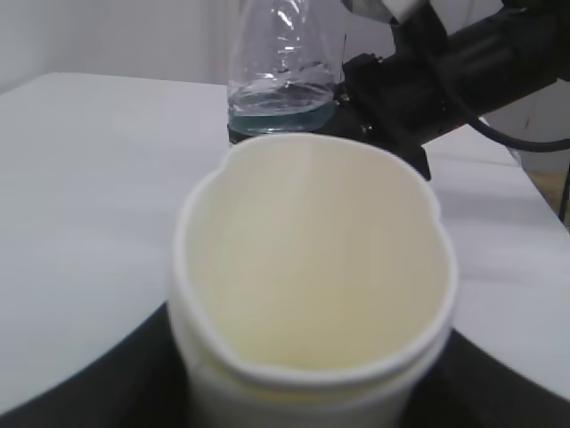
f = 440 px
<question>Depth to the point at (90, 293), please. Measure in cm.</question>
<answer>Around 24.7 cm</answer>
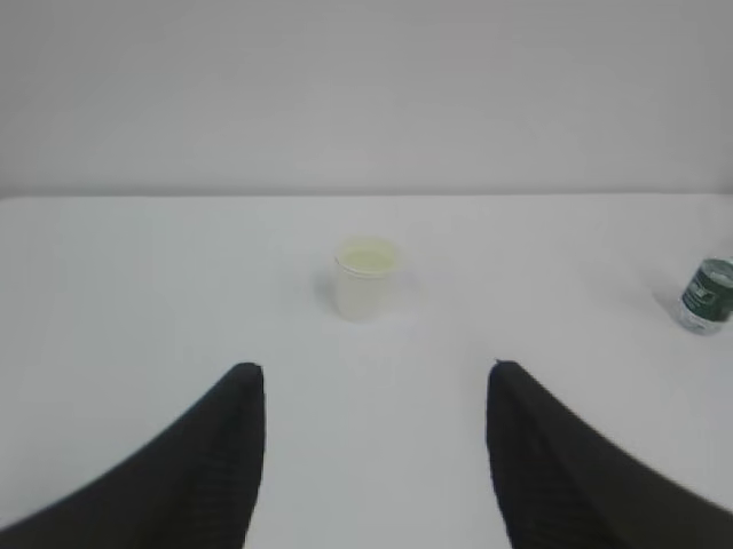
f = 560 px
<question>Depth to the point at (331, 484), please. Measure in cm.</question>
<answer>Around 46.8 cm</answer>
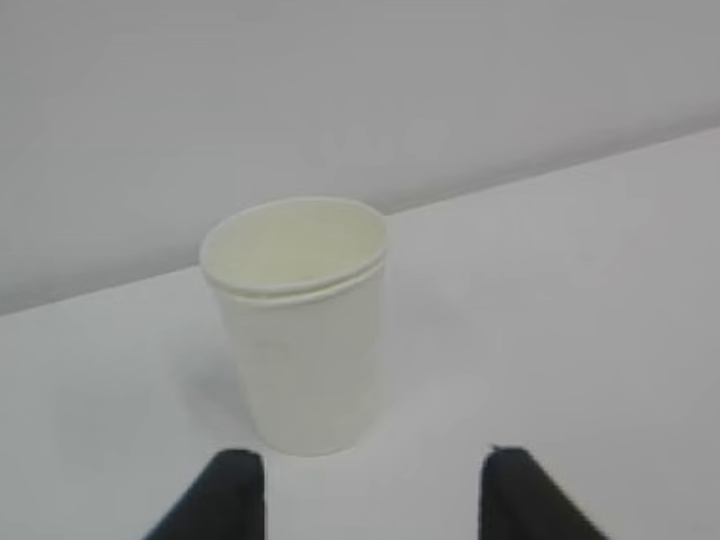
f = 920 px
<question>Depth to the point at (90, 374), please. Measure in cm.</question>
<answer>Around 43.4 cm</answer>
